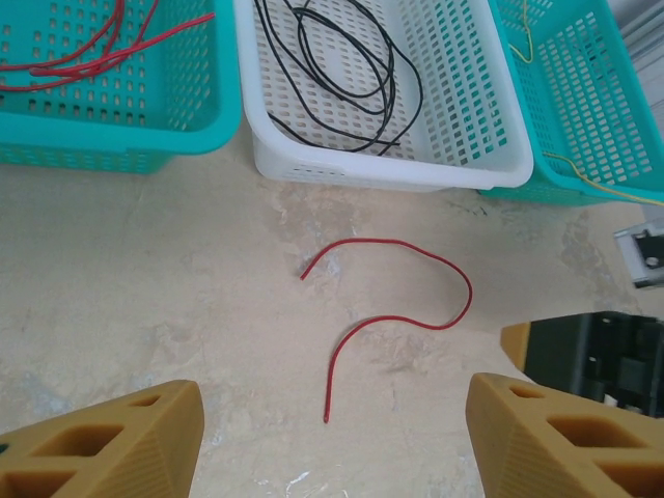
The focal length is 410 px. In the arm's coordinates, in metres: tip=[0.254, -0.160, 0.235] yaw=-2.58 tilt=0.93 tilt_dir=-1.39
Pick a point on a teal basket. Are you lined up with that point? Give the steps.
Teal basket: pixel (167, 103)
Going straight down, the gripper lands at: (184, 403)
Gap right in the picture ≈ -0.047 m
Gap up in the picture ≈ 0.223 m
Picture right, in the arm's axes = (cos(yaw), sin(yaw)) = (cos(-2.58), sin(-2.58)) = (-0.846, -0.533)
Picture up, in the arm's axes = (-sin(yaw), cos(yaw)) = (0.533, -0.846)
Move = gap right * picture right + gap up * picture up = -0.047 * (-0.846, -0.533) + 0.223 * (0.533, -0.846) = (0.159, -0.164) m
Goal = tip + move = (0.254, -0.160) + (0.159, -0.164) = (0.413, -0.324) m
Distance to move = sqrt(0.159^2 + (-0.164)^2) = 0.228 m
Lined up (within 0.02 m)? 0.228 >= 0.02, so no
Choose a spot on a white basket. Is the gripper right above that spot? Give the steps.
White basket: pixel (467, 142)
Going straight down, the gripper lands at: (184, 403)
Gap right in the picture ≈ 0.229 m
Gap up in the picture ≈ 0.248 m
Picture right, in the arm's axes = (cos(yaw), sin(yaw)) = (cos(-2.58), sin(-2.58)) = (-0.846, -0.533)
Picture up, in the arm's axes = (-sin(yaw), cos(yaw)) = (0.533, -0.846)
Move = gap right * picture right + gap up * picture up = 0.229 * (-0.846, -0.533) + 0.248 * (0.533, -0.846) = (-0.062, -0.332) m
Goal = tip + move = (0.254, -0.160) + (-0.062, -0.332) = (0.192, -0.492) m
Distance to move = sqrt((-0.062)^2 + (-0.332)^2) = 0.338 m
Lined up (within 0.02 m)? 0.338 >= 0.02, so no
